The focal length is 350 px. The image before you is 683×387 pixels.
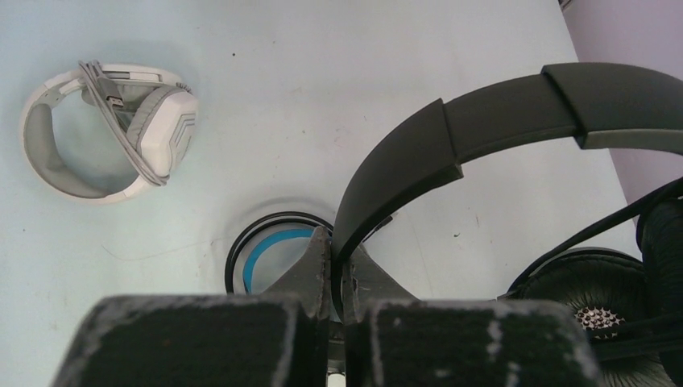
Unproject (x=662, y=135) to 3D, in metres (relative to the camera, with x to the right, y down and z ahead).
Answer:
(0.065, -0.012, 0.070)

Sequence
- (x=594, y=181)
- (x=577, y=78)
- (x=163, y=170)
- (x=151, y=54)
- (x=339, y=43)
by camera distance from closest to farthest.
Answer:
(x=577, y=78)
(x=163, y=170)
(x=151, y=54)
(x=339, y=43)
(x=594, y=181)

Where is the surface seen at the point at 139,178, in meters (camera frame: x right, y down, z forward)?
(-0.253, -0.020, 0.426)

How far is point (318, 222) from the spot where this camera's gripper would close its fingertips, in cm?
33.9

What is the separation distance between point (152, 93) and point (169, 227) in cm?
17.9

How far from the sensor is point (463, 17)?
0.66 m

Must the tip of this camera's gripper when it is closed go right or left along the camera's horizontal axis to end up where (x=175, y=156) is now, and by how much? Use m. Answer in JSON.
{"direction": "left", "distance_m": 0.213}

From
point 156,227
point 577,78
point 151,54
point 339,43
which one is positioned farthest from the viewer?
point 339,43

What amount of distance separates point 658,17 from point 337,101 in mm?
582

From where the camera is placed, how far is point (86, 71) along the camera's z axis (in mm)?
406

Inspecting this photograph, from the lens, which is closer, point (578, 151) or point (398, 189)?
point (398, 189)

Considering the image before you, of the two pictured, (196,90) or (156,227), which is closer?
(156,227)

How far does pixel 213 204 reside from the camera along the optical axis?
1.619 feet

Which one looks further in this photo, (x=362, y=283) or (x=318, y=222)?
(x=318, y=222)

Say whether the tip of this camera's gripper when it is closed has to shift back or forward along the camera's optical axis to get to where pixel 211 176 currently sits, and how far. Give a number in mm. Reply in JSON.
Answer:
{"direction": "forward", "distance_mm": 352}

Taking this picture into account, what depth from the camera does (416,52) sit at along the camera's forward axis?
0.62m

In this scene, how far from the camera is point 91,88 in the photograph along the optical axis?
1.312ft

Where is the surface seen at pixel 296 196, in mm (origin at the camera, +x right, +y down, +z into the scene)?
(-71, 3, 521)

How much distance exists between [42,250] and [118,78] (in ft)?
0.79

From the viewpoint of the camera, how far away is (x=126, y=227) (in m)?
0.46

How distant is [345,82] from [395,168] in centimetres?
52.2

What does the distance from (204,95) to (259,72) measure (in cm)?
9.3

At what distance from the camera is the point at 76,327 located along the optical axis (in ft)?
1.41

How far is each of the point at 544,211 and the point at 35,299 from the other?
0.76m

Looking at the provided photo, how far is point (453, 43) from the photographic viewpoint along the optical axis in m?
0.64

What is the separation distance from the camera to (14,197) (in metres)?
0.44

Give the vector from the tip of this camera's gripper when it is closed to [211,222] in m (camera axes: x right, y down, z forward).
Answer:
(-0.185, 0.023, 0.338)
